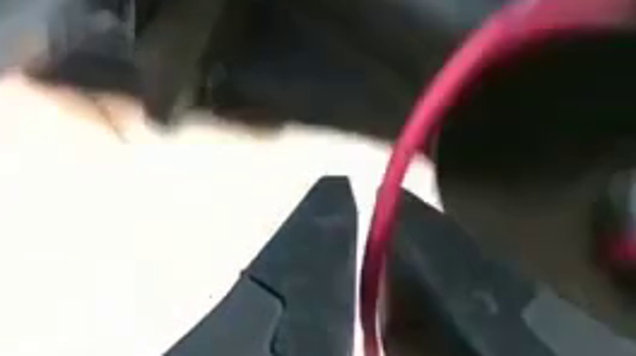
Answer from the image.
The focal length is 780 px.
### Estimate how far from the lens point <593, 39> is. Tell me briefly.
Roughly 0.087m.

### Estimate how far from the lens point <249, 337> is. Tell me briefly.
Roughly 0.065m.

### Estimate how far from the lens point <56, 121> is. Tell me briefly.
Roughly 0.402m.

